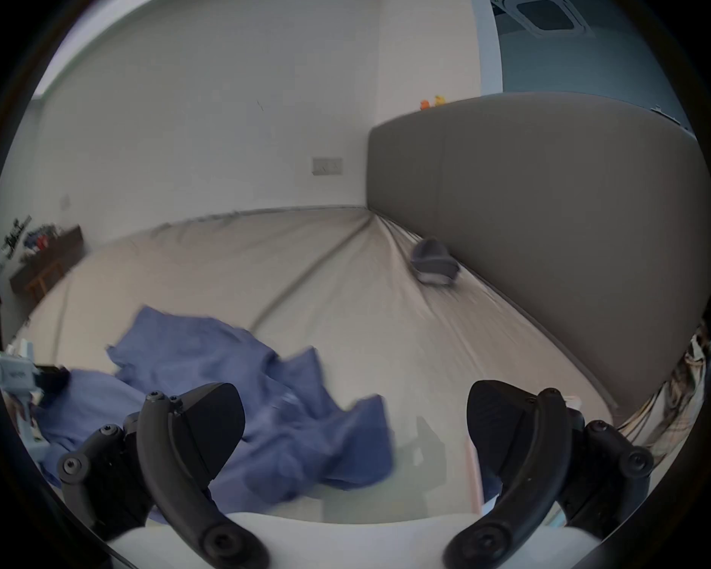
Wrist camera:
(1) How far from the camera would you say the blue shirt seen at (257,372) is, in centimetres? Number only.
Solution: 25.1
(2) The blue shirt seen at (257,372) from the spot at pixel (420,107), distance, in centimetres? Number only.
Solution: 104.0
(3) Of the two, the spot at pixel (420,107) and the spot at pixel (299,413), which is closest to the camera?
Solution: spot at pixel (299,413)
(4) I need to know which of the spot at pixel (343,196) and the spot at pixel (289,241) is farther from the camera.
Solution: spot at pixel (343,196)
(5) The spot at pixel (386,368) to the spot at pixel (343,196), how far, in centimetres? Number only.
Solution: 120.7
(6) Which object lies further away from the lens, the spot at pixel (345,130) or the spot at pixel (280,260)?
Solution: spot at pixel (345,130)
